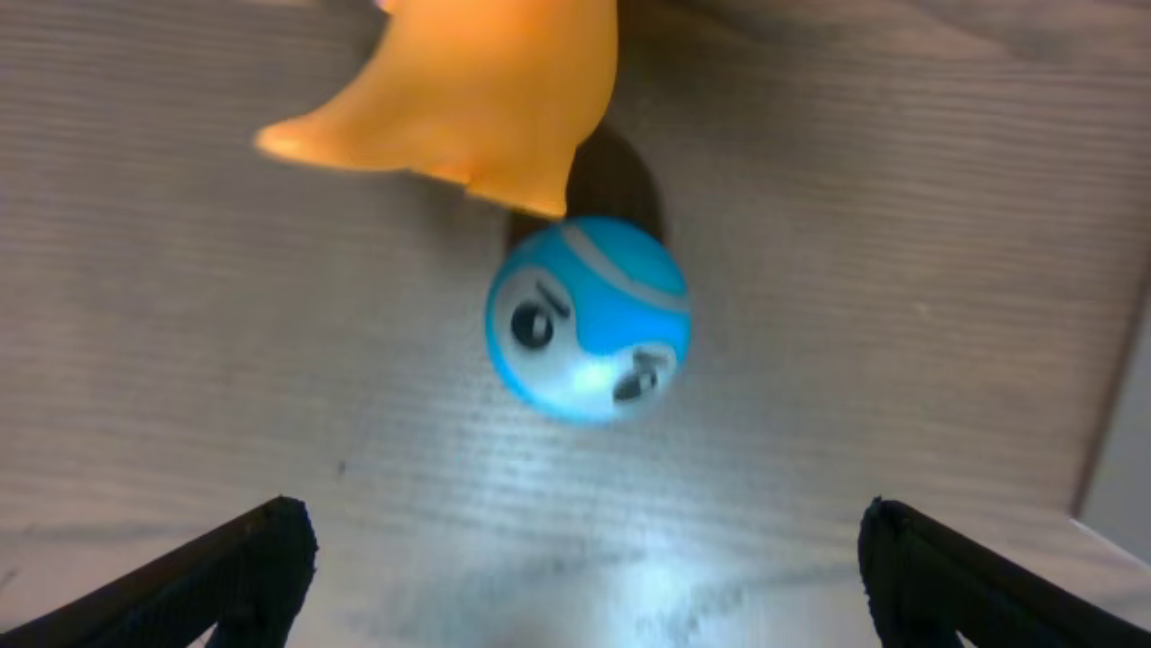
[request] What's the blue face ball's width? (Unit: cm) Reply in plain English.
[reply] That'd be about 5.3 cm.
